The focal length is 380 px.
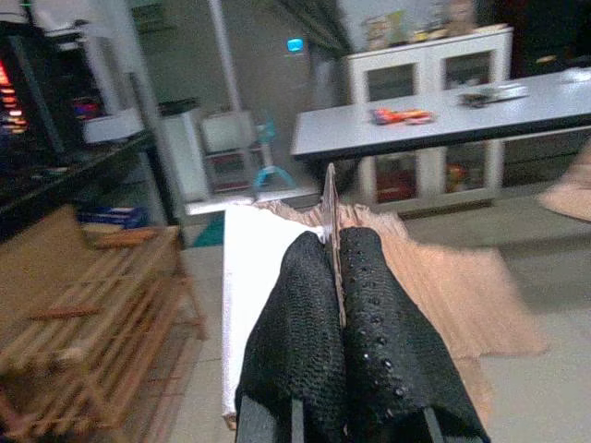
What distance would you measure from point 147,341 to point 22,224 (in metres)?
0.443

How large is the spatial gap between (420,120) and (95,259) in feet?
3.230

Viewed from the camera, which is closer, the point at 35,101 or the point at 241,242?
the point at 241,242

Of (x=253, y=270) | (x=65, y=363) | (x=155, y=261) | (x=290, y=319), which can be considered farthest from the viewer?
(x=155, y=261)

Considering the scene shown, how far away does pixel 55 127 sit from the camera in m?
1.139

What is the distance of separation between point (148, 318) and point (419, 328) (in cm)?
119.0

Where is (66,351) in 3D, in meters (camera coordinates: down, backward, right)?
(0.256, -0.721, -0.451)

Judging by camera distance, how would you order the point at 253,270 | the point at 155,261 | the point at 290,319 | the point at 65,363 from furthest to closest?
the point at 155,261
the point at 65,363
the point at 253,270
the point at 290,319

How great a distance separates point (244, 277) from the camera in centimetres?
12.2

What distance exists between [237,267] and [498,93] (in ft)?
3.706

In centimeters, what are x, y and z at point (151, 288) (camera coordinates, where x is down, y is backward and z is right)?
(22.9, -123.7, -48.4)

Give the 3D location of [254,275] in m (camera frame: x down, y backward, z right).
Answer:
(0.018, -0.121, -0.014)

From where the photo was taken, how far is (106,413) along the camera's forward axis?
78.0 cm

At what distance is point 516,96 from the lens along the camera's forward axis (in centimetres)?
103.0

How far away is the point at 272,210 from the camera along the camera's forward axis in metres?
0.148

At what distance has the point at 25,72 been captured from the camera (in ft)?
3.432

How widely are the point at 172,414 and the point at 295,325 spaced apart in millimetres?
1255

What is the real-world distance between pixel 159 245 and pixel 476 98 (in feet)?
3.220

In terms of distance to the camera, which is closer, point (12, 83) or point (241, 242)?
point (241, 242)

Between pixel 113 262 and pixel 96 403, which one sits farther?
pixel 113 262

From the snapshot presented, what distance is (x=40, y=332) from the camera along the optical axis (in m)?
0.823

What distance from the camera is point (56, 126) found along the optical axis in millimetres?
1145

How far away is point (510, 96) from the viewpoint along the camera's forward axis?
1.024m
